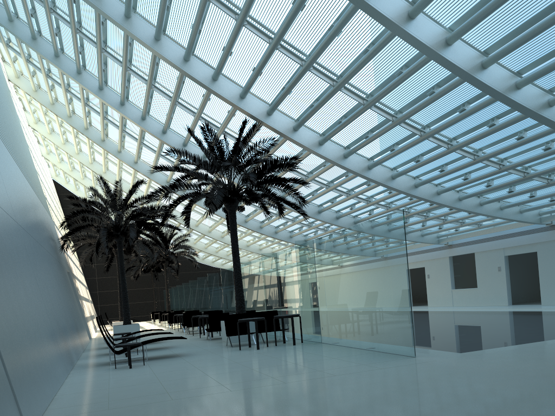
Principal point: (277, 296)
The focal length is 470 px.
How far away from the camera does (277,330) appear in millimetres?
13107

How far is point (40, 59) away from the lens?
19636 mm

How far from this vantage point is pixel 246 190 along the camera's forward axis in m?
15.8

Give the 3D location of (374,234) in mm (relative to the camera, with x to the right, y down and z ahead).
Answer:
(1911, -1207, 9332)

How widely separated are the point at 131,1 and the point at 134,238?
7773 mm

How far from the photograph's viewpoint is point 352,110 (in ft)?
44.6

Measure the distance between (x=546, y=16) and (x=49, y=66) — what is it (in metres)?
19.9

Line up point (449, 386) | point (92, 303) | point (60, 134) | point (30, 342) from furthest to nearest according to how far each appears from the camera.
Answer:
point (92, 303) > point (60, 134) > point (30, 342) > point (449, 386)

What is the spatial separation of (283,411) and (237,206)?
10563 millimetres

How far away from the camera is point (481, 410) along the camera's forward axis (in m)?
4.64

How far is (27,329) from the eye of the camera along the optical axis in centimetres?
699

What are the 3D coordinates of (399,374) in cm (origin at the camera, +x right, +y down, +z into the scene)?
(178, 115, 689)

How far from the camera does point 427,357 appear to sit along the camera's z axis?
824cm

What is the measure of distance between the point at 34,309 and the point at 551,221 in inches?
731

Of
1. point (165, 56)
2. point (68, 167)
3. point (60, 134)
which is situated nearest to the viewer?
point (165, 56)

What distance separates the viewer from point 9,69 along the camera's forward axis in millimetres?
23284

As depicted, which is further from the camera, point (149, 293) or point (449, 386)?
point (149, 293)

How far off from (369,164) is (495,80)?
6090 mm

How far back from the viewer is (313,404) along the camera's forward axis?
546cm

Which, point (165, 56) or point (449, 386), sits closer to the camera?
point (449, 386)

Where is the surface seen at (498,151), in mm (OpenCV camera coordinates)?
(6071, -3959, 12990)

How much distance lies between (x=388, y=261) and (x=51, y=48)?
17.0 metres

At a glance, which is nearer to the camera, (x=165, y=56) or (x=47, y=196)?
(x=165, y=56)
